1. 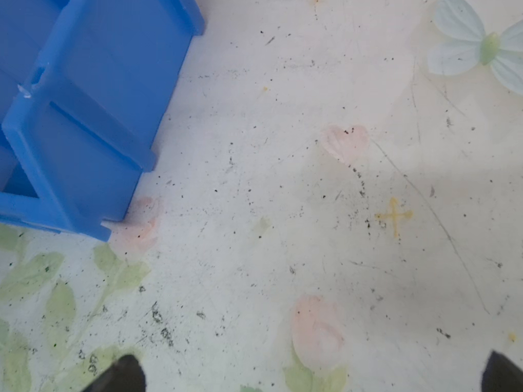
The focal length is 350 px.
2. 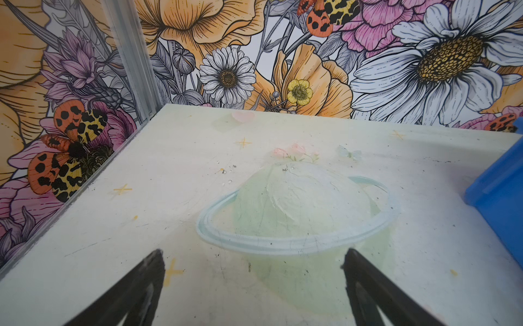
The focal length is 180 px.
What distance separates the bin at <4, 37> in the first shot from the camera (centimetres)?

Approx. 32.2 cm.

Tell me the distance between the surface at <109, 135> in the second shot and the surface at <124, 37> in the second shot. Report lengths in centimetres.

Approx. 18.4 cm.

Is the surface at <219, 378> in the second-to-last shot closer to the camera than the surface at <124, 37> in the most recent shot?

Yes.

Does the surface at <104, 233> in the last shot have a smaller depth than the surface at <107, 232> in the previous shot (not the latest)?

Yes.

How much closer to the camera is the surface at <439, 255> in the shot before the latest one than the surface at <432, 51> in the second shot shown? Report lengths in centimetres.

14.2 cm.

